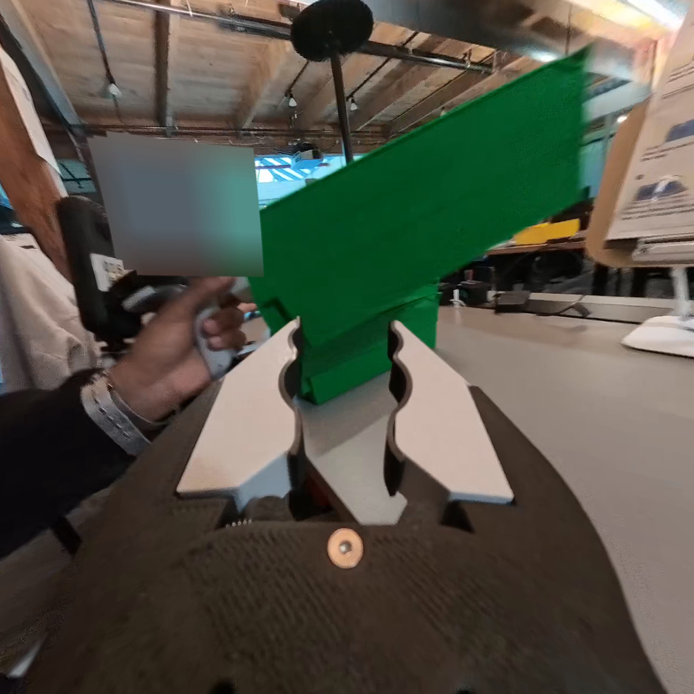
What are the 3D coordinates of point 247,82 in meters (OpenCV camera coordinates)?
(-1.501, -3.992, 4.390)

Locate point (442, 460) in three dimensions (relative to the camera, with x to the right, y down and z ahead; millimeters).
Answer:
(23, 27, 69)

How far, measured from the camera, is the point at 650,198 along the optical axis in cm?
37.8

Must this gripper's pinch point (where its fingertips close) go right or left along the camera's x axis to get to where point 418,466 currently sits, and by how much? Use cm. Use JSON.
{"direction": "right", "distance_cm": 1.7}

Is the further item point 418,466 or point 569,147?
point 569,147

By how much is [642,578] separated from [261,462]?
247 millimetres

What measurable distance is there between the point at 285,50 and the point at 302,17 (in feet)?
10.056

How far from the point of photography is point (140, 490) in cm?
6.2

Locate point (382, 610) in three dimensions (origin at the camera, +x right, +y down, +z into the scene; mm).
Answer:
(5, 39, 43)

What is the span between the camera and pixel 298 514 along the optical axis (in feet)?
1.012

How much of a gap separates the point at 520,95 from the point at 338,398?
36.8 cm

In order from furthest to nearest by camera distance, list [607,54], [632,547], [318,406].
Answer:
[607,54] > [318,406] > [632,547]

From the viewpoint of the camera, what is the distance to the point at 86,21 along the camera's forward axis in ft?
9.757

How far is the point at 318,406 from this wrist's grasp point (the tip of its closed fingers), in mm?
292

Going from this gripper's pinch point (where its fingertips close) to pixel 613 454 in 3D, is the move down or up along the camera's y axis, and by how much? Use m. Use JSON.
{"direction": "down", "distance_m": 0.109}

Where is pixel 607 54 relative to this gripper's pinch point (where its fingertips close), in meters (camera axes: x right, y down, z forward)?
(3.315, -3.716, 3.559)

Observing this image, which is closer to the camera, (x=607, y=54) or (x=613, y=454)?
(x=613, y=454)

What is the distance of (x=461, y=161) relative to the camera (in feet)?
0.689

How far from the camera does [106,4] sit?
111.49 inches

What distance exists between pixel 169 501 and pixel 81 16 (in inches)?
200.95

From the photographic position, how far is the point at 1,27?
255.1 centimetres

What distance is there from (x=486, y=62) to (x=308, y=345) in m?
6.781

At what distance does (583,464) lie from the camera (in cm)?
25.4

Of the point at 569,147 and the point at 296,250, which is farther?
the point at 569,147

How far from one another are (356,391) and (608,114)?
24.665 ft

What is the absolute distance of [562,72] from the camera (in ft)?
0.660

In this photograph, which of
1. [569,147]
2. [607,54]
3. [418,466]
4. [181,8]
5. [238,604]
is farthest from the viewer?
[607,54]
